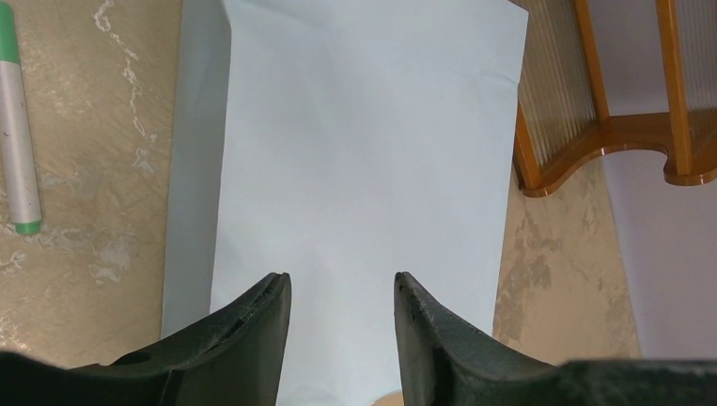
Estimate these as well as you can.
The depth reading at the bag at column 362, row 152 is 22.9 centimetres.
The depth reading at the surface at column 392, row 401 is 41.4 centimetres.
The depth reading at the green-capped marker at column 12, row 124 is 21.8 centimetres.
